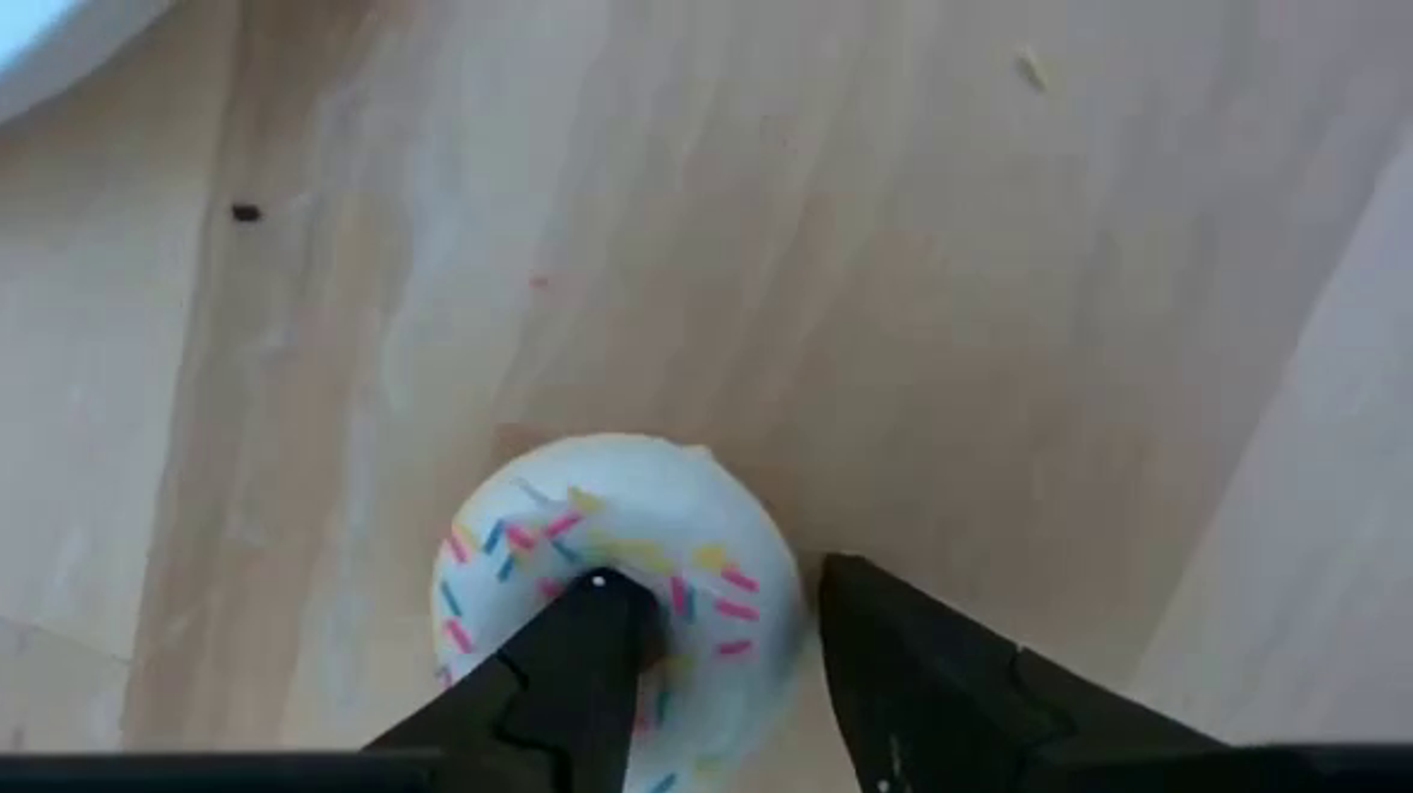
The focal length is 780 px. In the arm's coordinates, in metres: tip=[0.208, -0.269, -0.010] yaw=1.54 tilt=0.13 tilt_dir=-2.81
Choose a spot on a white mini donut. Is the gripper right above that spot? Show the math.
White mini donut: at (729, 549)
Spot straight below the gripper: (721, 575)
Gap right in the picture ≈ 0.000 m
Gap up in the picture ≈ 0.008 m
Picture right, in the arm's axes = (cos(yaw), sin(yaw)) = (cos(1.54), sin(1.54)) = (0.031, 1.000)
Picture up, in the arm's axes = (-sin(yaw), cos(yaw)) = (-1.000, 0.031)
Move = gap right × picture right + gap up × picture up = 0.000 × (0.031, 1.000) + 0.008 × (-1.000, 0.031) = (-0.008, 0.000) m
Goal = tip + move = (0.208, -0.269) + (-0.008, 0.000) = (0.200, -0.269) m
Length of the move = √((-0.008)² + 0.000²) = 0.008 m
Lined up (within 0.02 m)? 0.008 < 0.02, so yes
